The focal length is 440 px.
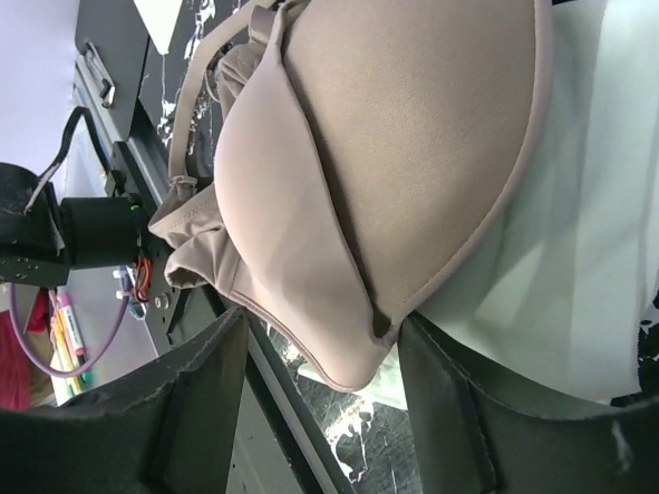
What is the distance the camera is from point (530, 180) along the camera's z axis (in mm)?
135

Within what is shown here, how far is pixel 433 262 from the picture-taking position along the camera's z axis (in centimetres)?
12.8

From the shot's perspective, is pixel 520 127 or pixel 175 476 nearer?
pixel 175 476

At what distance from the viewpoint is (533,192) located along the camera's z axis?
0.441ft

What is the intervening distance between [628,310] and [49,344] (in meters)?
0.997

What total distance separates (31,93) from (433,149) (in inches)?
25.18

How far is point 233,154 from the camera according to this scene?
0.504 ft

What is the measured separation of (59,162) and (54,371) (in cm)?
24.9

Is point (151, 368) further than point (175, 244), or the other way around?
point (175, 244)

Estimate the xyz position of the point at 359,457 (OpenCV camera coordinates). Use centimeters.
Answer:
(1.5, 10.5, 21.4)

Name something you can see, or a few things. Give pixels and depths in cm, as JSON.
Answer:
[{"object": "pale sheet", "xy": [590, 267], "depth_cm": 12.7}]

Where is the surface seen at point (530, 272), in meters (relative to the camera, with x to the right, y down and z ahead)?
(0.064, 0.008, 0.138)

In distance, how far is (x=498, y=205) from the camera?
117 mm

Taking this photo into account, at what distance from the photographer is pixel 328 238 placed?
0.138 metres

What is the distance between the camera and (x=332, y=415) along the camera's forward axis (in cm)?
22.7

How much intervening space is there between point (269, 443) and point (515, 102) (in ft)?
0.800

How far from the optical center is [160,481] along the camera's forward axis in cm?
6.9
